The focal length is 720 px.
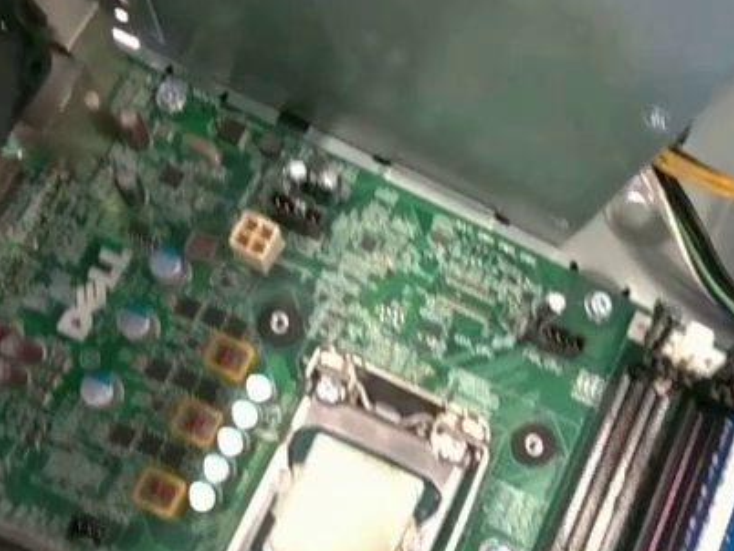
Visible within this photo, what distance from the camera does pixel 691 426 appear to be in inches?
7.26

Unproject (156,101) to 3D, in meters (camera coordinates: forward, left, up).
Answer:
(0.211, 0.058, 0.048)

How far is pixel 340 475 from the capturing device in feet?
0.590

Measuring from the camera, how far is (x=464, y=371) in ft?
0.637

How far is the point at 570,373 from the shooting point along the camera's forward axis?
196 mm

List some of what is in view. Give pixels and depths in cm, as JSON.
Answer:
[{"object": "green board", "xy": [439, 283], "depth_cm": 20.0}, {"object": "white logo", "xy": [92, 294], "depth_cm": 19.5}, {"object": "yellow square components", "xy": [196, 426], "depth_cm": 18.0}, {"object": "green motherboard", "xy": [37, 499], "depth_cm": 18.0}, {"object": "cpu", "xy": [338, 515], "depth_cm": 17.7}]

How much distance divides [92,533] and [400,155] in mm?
130

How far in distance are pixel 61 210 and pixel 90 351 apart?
39 mm

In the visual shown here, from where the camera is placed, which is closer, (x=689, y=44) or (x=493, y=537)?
(x=689, y=44)

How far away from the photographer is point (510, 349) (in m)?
0.196

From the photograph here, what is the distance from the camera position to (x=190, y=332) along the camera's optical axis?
19.3 cm

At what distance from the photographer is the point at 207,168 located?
0.207 m

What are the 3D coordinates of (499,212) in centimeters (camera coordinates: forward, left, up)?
(21.3, -3.9, 1.8)

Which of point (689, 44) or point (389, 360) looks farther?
point (389, 360)

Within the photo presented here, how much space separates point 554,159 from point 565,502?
89 mm

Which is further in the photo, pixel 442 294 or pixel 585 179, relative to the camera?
pixel 442 294

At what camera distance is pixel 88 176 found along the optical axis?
20.3 cm

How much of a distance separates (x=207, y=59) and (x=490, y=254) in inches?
3.82
